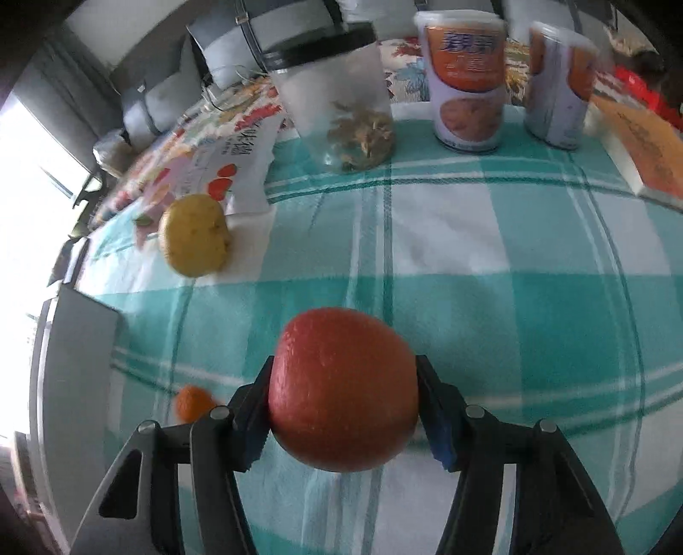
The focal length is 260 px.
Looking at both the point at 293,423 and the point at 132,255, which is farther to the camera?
the point at 132,255

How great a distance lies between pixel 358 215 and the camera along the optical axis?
0.179 metres

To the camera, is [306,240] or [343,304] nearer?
[343,304]

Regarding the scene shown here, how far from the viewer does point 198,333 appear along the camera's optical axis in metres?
0.184

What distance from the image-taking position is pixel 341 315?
9.4 cm

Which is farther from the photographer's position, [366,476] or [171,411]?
[171,411]

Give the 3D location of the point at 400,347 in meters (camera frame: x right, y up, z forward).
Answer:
(0.021, -0.020, 0.096)

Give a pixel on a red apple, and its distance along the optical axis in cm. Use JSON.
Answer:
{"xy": [344, 393], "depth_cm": 7.9}

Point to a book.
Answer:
[640,145]

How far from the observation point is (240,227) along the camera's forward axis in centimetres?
21.4

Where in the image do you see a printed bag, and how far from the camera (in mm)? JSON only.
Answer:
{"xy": [239, 171], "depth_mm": 220}

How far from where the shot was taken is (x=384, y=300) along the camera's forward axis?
0.150m

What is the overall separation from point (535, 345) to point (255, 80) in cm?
107.2

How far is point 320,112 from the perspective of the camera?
168 millimetres

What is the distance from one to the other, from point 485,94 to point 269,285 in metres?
0.208

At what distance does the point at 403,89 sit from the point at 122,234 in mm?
572

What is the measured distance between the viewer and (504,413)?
0.106 meters

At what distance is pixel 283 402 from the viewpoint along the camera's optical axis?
0.268 ft

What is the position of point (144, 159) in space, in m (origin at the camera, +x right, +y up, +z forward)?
(-0.853, 0.569, 0.766)

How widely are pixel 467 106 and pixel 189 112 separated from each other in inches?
42.90
